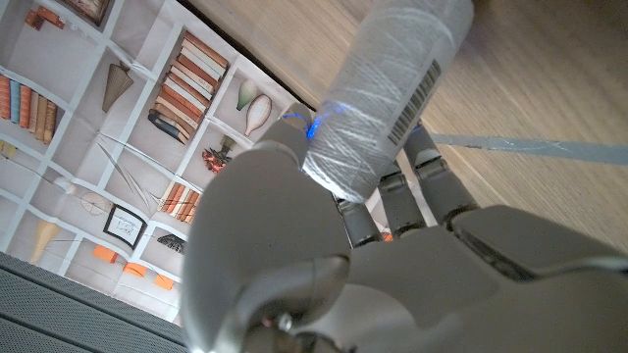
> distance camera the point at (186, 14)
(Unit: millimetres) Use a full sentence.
The scene depth at the point at (186, 14) is 562 mm.
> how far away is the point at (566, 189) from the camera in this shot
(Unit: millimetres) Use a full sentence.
From the lens, the point at (566, 189) is about 178 mm away.
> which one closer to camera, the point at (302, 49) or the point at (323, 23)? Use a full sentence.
Between the point at (302, 49) and the point at (323, 23), the one more in the foreground is the point at (323, 23).
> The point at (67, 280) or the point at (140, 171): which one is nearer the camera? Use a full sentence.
Looking at the point at (67, 280) and the point at (140, 171), the camera sits closer to the point at (140, 171).
